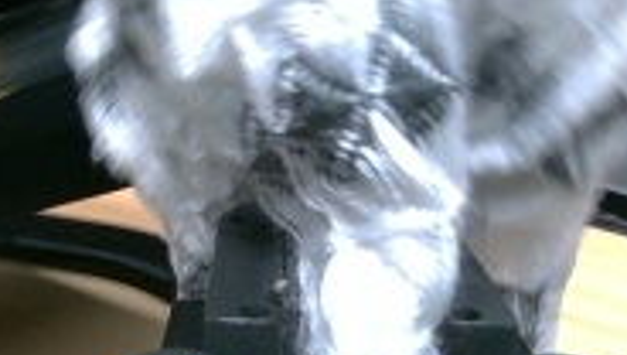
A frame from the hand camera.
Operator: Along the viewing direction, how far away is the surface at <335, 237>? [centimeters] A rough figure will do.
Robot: The depth is 8cm.
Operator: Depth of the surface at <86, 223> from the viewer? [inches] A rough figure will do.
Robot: Somewhere near 17in.
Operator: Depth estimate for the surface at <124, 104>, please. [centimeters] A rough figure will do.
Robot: Estimated at 10cm.
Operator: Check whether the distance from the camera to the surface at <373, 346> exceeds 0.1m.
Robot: No.
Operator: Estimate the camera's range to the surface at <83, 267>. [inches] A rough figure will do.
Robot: Close to 16in.
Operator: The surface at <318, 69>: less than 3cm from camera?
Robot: No.
